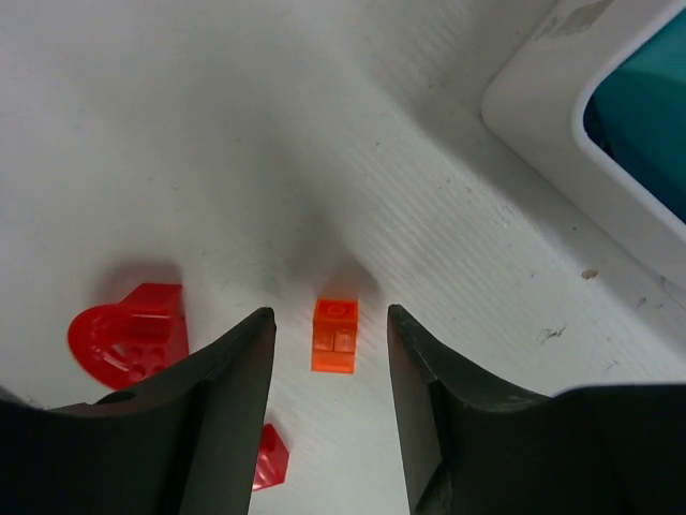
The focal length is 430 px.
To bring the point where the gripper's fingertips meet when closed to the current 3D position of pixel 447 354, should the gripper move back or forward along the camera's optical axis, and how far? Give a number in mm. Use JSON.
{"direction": "back", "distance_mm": 52}

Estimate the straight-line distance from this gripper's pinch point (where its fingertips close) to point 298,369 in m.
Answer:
0.038

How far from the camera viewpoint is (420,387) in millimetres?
84

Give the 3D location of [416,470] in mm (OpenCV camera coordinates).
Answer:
(16, 46, 92)

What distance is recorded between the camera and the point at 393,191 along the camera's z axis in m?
0.146

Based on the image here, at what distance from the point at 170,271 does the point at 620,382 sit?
18.4cm

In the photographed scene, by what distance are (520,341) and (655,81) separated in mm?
123

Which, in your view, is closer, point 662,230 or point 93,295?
point 662,230

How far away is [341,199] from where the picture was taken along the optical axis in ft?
0.485

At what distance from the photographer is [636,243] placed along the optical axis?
0.386 feet

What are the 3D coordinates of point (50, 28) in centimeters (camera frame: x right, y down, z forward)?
(-9.2, -7.3, 13.1)

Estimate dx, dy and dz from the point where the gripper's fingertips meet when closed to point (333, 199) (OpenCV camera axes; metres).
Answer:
(0.001, -0.041, -0.001)

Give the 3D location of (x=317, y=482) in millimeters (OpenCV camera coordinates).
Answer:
(-13, 103, 196)

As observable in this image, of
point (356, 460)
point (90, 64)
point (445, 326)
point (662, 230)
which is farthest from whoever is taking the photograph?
point (356, 460)

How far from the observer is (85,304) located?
6.54 inches

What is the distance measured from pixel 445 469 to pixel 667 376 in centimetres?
15.5

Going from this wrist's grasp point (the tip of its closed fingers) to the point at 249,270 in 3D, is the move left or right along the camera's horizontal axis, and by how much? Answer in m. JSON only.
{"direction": "left", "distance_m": 0.031}

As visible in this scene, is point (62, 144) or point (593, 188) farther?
point (62, 144)

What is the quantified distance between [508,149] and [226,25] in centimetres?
9.8

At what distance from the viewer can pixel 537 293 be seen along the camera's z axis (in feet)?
0.519

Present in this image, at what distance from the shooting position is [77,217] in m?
0.153

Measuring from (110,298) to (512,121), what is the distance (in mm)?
154

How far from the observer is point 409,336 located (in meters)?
0.111

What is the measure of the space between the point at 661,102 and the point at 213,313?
150mm

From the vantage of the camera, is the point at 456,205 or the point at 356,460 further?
the point at 356,460

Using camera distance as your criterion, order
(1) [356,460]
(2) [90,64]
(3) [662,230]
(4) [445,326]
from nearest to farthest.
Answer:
(3) [662,230], (2) [90,64], (4) [445,326], (1) [356,460]

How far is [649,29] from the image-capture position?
2.37 inches
